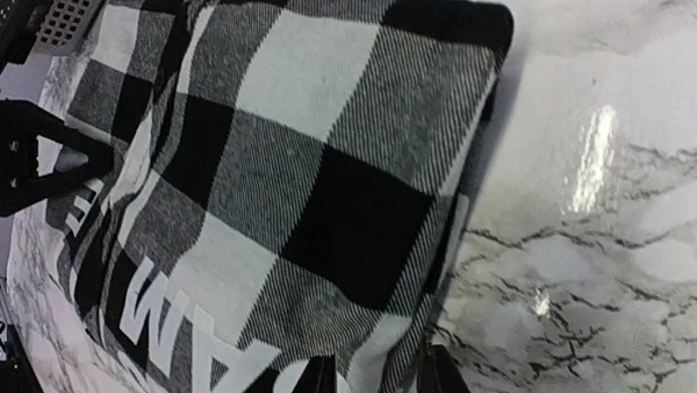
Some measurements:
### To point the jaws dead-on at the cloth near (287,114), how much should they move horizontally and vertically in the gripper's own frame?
left by 2.5 cm, up by 4.9 cm

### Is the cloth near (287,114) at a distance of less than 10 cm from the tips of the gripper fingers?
yes

